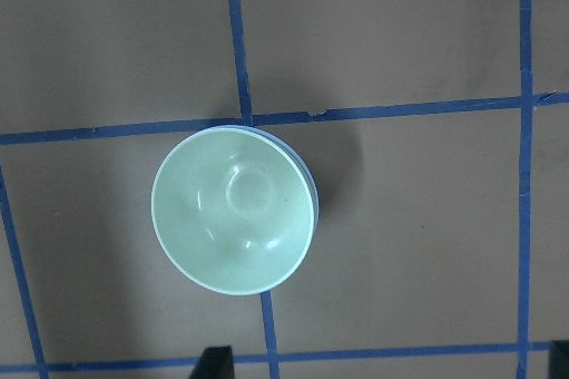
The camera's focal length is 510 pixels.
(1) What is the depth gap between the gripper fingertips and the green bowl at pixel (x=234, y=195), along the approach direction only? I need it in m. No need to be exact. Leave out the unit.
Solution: 0.30
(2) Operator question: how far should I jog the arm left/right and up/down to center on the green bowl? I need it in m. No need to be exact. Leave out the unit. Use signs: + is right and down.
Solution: -0.12, -0.01
